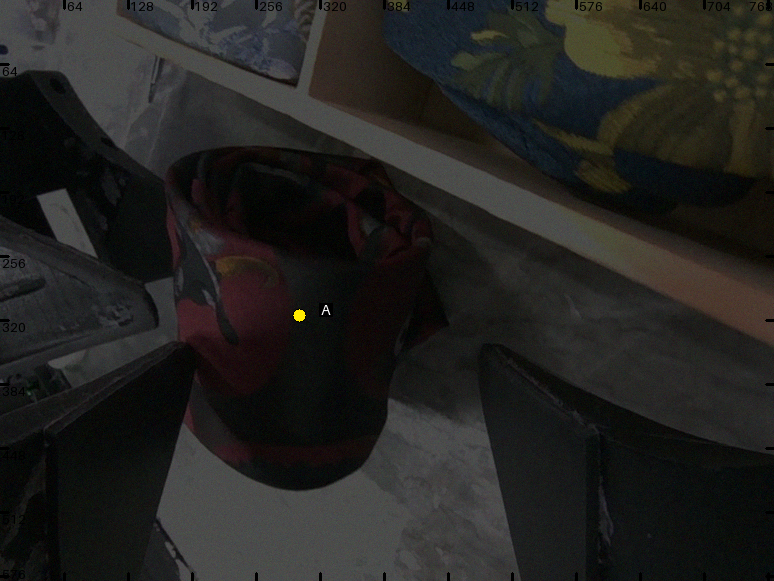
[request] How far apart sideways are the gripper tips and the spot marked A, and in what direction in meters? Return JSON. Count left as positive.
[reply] {"left_m": 0.007}
